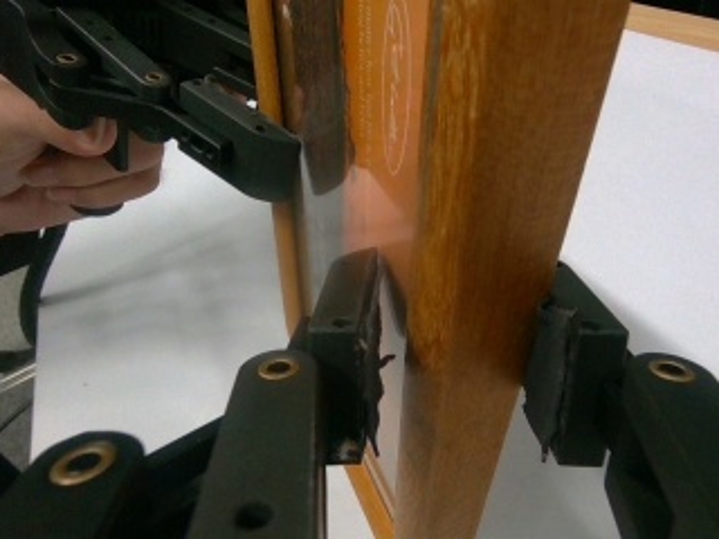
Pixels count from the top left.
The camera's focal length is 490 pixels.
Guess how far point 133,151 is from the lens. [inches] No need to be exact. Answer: roughly 8 inches
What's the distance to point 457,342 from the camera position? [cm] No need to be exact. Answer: roughly 7 centimetres
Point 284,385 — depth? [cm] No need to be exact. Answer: roughly 7 centimetres
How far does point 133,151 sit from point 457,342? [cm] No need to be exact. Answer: roughly 18 centimetres
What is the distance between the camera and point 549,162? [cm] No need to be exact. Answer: roughly 6 centimetres
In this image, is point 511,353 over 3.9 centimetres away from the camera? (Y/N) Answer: Y
